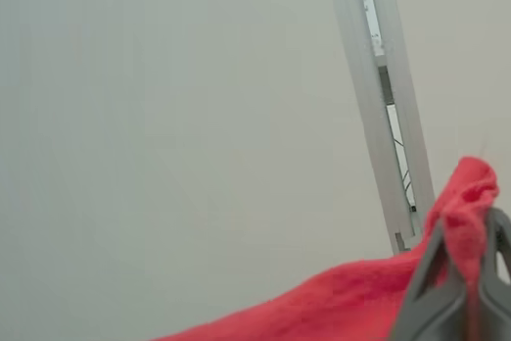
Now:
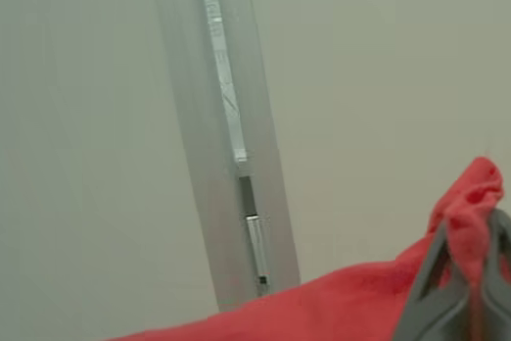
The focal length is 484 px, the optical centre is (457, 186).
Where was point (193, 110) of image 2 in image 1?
[346, 17]
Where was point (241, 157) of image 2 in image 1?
[379, 47]
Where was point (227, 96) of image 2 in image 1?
[368, 5]
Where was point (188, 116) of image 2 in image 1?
[343, 21]
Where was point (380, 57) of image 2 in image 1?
out of view
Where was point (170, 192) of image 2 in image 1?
[334, 75]
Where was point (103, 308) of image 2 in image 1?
[293, 159]
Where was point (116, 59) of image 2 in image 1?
out of view
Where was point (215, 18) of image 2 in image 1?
out of view
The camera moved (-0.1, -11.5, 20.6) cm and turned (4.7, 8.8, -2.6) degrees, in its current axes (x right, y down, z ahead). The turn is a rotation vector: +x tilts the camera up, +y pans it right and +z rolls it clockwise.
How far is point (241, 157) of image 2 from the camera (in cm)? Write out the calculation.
In image 1: (379, 47)
Lens distortion: small
Corrected for the turn = (379, 47) rotated by (-4.7, -8.8, 2.6) degrees = (308, 80)
Disparity in y = 80 - 157 = -77 px
Pixels from centre = 80 - 186 = -106 px
Depth = (focal length × move down - pixels from centre × move ahead) / disparity = (484 × (-11.5) - (-106) × 20.6) / (-77) = (-5566 - (-2183.6)) / (-77) = -3382.4 / (-77) = 43.9 cm
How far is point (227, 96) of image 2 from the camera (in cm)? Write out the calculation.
In image 1: (368, 5)
Lens distortion: small
Corrected for the turn = (368, 5) rotated by (-4.7, -8.8, 2.6) degrees = (300, 37)
Disparity in x = 300 - 227 = 73 px
Pixels from centre = 300 - 457 = -157 px
Depth = (focal length × move right - pixels from centre × move ahead) / disparity = (484 × (-0.1) - (-157) × 20.6) / 73 = (-48.4 - (-3234.2)) / 73 = 3185.8 / 73 = 43.6 cm
